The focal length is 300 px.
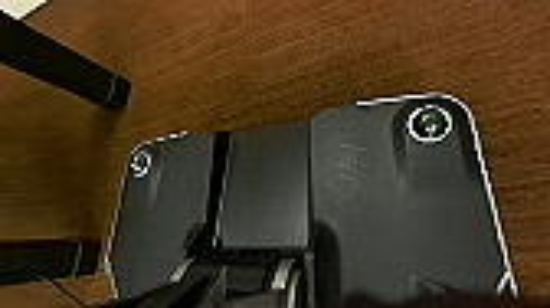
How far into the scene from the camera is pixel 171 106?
2.985 feet

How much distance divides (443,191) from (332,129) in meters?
0.180

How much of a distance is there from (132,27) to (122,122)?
0.360 meters

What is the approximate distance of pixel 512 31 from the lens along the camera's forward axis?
60.9 centimetres

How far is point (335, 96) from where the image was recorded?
69.2 cm

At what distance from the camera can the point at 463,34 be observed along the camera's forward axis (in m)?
0.644

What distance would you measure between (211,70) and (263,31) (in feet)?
0.598

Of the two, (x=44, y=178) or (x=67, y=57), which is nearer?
(x=67, y=57)

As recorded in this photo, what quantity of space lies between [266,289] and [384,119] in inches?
11.52

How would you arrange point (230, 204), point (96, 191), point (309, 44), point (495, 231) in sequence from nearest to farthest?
1. point (495, 231)
2. point (230, 204)
3. point (309, 44)
4. point (96, 191)

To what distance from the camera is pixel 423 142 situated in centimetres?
41.7

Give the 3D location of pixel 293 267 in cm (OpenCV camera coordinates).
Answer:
(2.4, 14.4, 37.7)

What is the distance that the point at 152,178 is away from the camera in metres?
0.597

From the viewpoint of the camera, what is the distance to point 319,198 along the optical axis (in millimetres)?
446

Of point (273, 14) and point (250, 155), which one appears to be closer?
point (250, 155)

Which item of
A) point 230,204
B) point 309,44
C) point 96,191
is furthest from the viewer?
point 96,191

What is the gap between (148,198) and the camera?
586 mm

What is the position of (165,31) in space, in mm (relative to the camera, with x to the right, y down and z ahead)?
(-368, -415, 999)

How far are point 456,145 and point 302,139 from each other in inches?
9.60

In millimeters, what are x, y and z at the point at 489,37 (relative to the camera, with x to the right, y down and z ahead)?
(455, -246, 625)

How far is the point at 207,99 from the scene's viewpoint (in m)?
0.797

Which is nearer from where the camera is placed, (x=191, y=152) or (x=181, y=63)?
(x=191, y=152)

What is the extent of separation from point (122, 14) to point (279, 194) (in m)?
0.953
